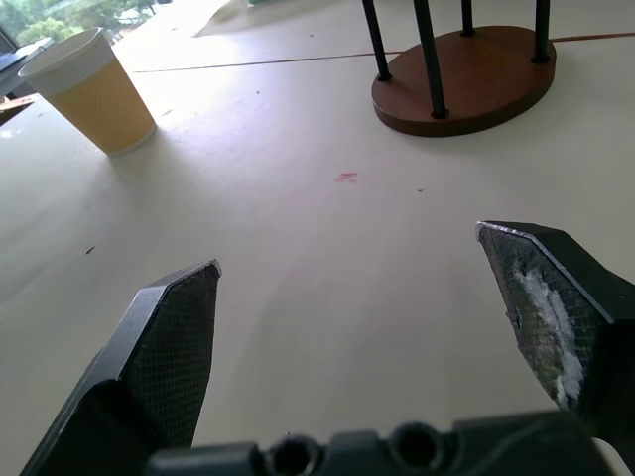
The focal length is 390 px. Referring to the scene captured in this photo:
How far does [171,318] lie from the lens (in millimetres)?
74

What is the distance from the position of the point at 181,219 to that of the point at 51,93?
18.3 cm

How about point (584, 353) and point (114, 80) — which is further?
point (114, 80)

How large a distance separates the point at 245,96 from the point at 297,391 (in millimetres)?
251

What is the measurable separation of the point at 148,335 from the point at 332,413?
0.074 m

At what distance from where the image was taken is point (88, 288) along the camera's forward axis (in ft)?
0.687

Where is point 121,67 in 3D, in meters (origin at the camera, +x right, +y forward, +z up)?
(-0.165, 0.335, 0.147)

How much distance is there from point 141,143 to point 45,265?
12.2 cm

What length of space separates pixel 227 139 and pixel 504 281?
226 mm

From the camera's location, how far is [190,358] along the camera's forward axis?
0.078 metres

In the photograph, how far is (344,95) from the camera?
26.4cm

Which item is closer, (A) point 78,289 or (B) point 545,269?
(B) point 545,269

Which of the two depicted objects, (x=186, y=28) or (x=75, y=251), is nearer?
(x=75, y=251)

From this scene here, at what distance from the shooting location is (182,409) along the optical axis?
0.237ft

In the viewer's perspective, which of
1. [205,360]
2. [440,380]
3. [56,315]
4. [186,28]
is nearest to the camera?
[205,360]

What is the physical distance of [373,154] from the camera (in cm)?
21.1

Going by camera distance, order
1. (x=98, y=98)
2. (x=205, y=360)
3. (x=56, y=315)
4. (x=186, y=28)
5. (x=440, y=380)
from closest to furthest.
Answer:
1. (x=205, y=360)
2. (x=440, y=380)
3. (x=56, y=315)
4. (x=98, y=98)
5. (x=186, y=28)

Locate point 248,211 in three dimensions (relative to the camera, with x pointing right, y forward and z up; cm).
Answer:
(-3.4, 20.7, 1.4)

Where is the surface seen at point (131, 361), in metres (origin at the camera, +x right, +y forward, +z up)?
(-0.029, 0.061, -0.020)

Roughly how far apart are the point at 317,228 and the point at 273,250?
23 millimetres

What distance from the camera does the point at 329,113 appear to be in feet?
0.831

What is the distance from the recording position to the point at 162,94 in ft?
1.209

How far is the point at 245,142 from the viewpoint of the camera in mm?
262
